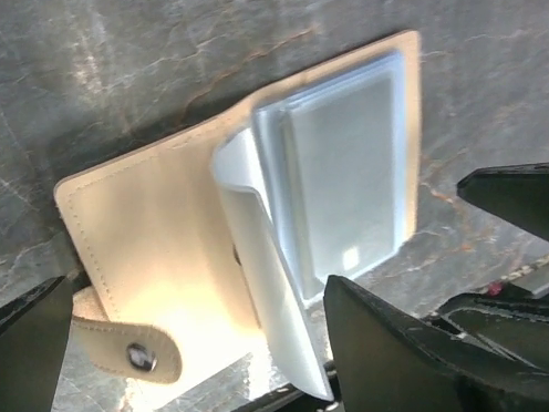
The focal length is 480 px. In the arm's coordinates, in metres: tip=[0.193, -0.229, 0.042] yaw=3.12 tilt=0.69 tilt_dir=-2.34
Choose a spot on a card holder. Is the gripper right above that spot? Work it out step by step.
Card holder: pixel (147, 226)
Spot straight below the gripper: (162, 256)
Offset right in the image: about -0.005 m
Offset up in the image: about 0.013 m
Image right, in the arm's axes = (cos(yaw), sin(yaw)) = (cos(3.12), sin(3.12)) = (-1.000, 0.022)
Image up, in the arm's axes = (-sin(yaw), cos(yaw)) = (-0.022, -1.000)
Move = offset right * image right + offset up * image up = -0.005 * (-1.000, 0.022) + 0.013 * (-0.022, -1.000) = (0.005, -0.013) m
New position = tip + move = (0.193, -0.229) + (0.005, -0.013) = (0.198, -0.242) m
Length of the move = sqrt(0.005^2 + (-0.013)^2) = 0.014 m
Lined up (within 0.02 m)? 0.014 < 0.02, so yes
